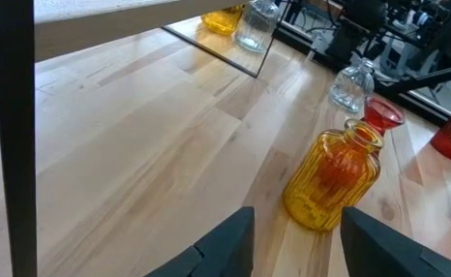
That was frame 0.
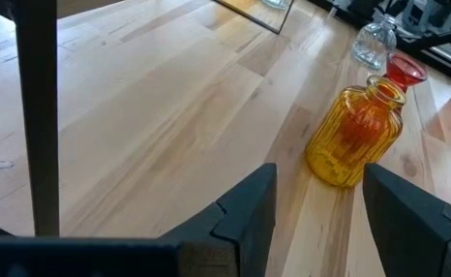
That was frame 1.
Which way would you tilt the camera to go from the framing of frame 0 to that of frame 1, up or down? down
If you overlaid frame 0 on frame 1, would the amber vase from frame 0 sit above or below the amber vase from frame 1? below
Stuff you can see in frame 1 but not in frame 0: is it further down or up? down
